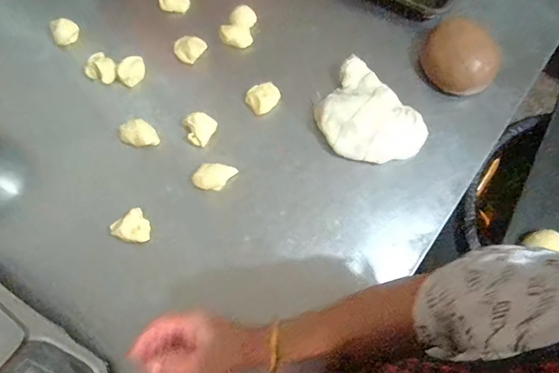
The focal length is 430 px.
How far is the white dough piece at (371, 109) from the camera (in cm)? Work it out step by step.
Endpoints: (338, 72), (420, 149)
Physical span ~ 15.7 cm
Span in pixels = sqrt((420 - 338)**2 + (149 - 72)**2) = 112 px
Distance = focal length * physical span / span in pixels = 430 * 15.7 / 112 = 60.3 cm
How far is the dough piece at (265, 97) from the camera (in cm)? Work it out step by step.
Endpoints: (249, 108), (277, 86)
Physical span ~ 5.0 cm
Span in pixels = sqrt((277 - 249)**2 + (108 - 86)**2) = 36 px
Distance = focal length * physical span / span in pixels = 430 * 5.0 / 36 = 59.7 cm
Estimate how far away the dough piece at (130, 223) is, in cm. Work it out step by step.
Endpoints: (109, 228), (151, 228)
Physical span ~ 5.4 cm
Span in pixels = 151 - 109 = 42 px
Distance = focal length * physical span / span in pixels = 430 * 5.4 / 42 = 55.3 cm
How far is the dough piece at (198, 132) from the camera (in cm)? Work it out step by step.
Endpoints: (200, 111), (200, 148)
Physical span ~ 5.1 cm
Span in pixels = 148 - 111 = 37 px
Distance = focal length * physical span / span in pixels = 430 * 5.1 / 37 = 59.3 cm
